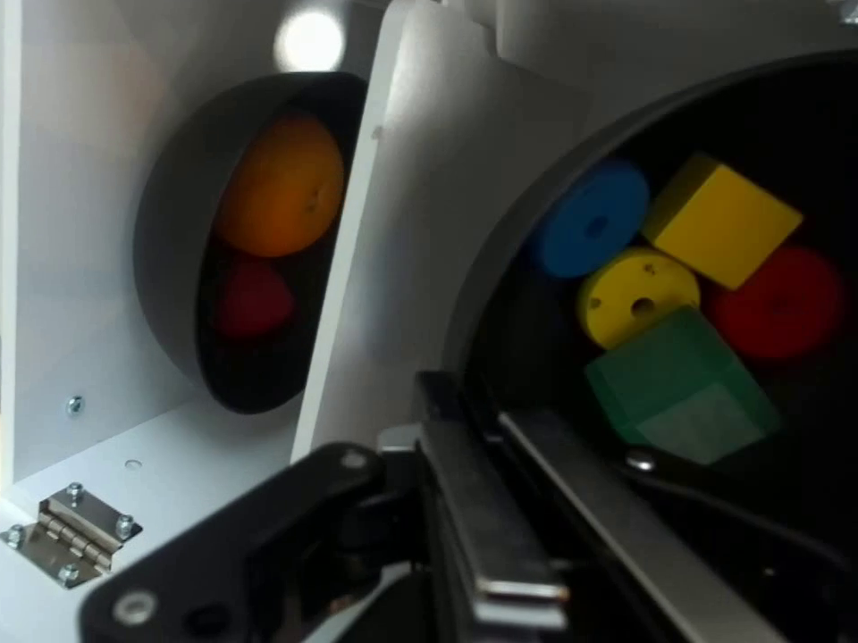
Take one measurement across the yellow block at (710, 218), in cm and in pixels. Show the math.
Physical size ≈ 3.5 cm
Endpoints: (664, 189), (768, 255)
Apparent size = sqrt((768 - 664)^2 + (255 - 189)^2) = 123 px
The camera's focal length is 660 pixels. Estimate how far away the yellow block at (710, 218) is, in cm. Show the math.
Distance = focal length * physical size / apparent size = 660 * 3.5 / 123 = 18.8 cm
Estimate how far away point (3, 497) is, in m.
0.295
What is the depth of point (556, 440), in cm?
12.1
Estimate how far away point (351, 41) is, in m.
0.386
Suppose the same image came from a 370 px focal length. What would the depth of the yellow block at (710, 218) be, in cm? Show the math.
Distance = focal length * physical size / apparent size = 370 * 3.5 / 123 = 10.5 cm
